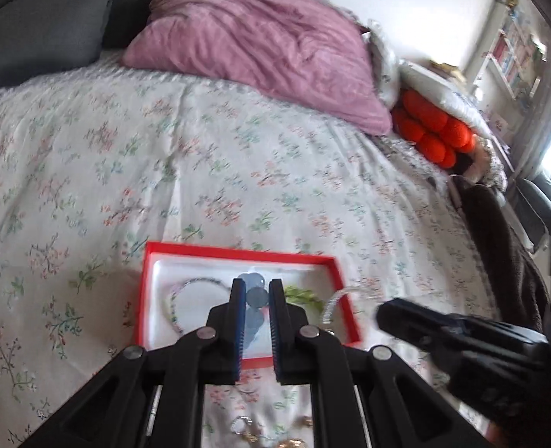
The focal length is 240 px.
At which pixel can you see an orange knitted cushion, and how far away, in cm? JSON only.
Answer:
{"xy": [432, 132], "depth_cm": 74.3}

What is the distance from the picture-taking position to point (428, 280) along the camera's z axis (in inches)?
14.32

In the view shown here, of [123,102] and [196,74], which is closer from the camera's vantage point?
[123,102]

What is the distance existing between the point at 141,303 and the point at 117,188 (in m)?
0.168

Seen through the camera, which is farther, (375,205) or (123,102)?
(375,205)

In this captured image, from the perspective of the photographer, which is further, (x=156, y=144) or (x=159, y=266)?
(x=156, y=144)

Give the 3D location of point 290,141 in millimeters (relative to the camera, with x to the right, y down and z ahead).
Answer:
(28, -145, 404)

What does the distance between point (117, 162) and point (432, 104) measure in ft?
3.179

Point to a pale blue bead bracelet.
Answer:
(256,295)

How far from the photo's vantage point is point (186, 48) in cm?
42.1

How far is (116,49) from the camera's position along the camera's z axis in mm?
523

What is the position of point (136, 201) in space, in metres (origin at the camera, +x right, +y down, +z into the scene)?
(-0.156, -0.026, 0.236)

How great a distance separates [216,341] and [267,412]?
0.153 meters

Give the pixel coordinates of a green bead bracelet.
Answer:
[302,294]

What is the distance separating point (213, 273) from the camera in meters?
0.192

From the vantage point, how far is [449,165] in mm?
789

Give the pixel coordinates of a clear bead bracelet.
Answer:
(333,300)

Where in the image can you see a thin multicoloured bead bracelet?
(176, 299)

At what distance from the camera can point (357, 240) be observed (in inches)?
13.78

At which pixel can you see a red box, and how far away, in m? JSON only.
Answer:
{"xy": [240, 252], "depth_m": 0.199}

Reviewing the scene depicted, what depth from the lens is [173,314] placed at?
157mm

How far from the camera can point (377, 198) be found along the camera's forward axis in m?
0.446

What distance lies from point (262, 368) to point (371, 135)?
75.1 centimetres
